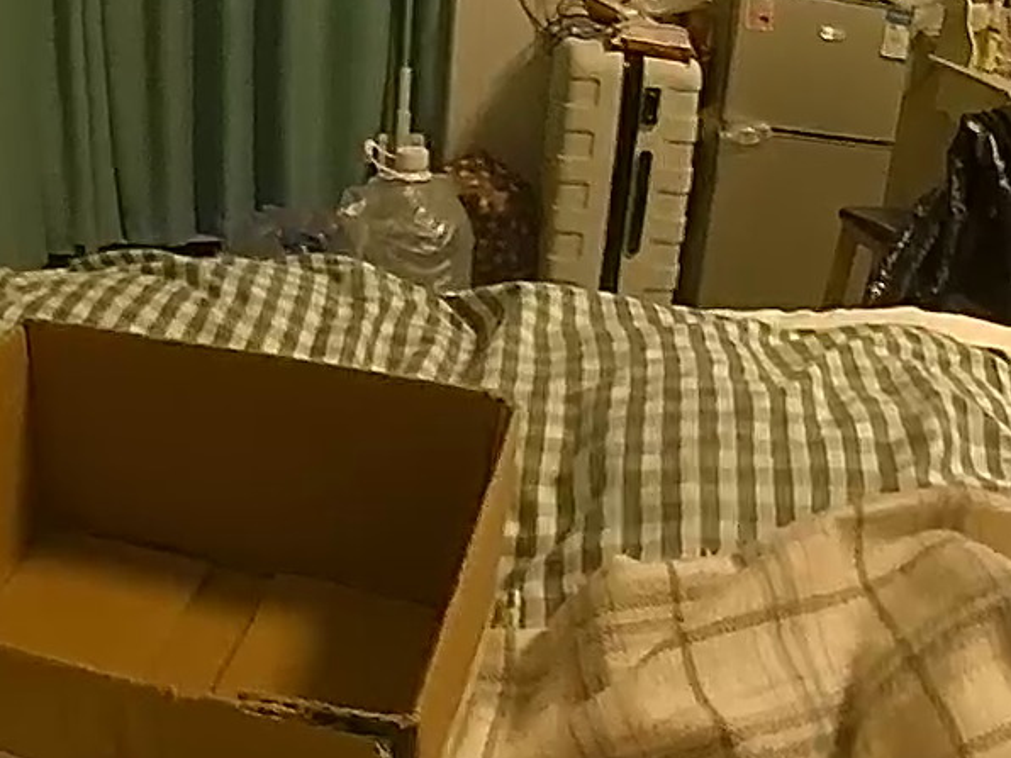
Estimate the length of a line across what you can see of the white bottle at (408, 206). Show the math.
Real size ~ 22.5 cm
Edges: (358, 185), (472, 233)
Size in pixels = sqrt((472 - 358)**2 + (233 - 185)**2) = 124 px
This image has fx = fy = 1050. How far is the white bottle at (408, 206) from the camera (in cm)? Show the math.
Depth = focal length * real size / size in pixels = 1050 * 22.5 / 124 = 190.5 cm
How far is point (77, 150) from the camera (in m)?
2.297
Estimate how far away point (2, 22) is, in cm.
184.2
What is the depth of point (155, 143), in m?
2.382
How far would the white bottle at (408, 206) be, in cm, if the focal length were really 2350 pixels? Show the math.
Depth = focal length * real size / size in pixels = 2350 * 22.5 / 124 = 426.4 cm
